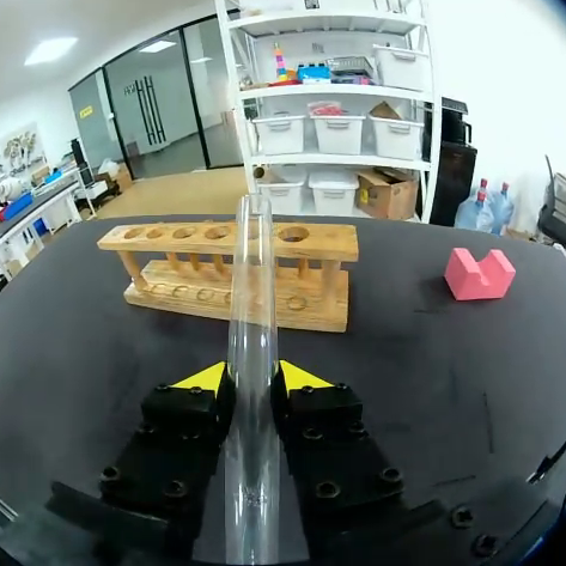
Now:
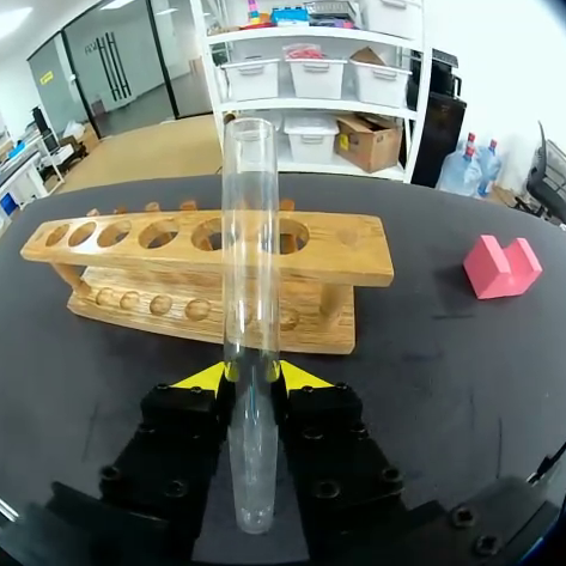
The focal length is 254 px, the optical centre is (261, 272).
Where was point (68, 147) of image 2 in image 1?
[103, 184]
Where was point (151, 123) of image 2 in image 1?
[183, 171]
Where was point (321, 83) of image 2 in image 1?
[342, 139]
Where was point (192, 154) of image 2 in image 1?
[221, 204]
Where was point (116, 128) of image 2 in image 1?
[149, 172]
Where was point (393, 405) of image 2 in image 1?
[379, 370]
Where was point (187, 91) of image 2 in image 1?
[218, 142]
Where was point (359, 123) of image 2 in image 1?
[378, 177]
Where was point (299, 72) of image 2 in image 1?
[323, 128]
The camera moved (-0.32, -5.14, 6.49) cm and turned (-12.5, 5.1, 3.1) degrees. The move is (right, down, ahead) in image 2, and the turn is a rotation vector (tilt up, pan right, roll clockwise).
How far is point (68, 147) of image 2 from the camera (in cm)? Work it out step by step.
Same point in image 1: (103, 184)
Lens distortion: too large to triangulate
Depth by eye ≈ 235.6 cm
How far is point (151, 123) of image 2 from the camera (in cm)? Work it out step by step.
Same point in image 1: (183, 171)
Lens distortion: too large to triangulate
Depth by eye ≈ 285.8 cm
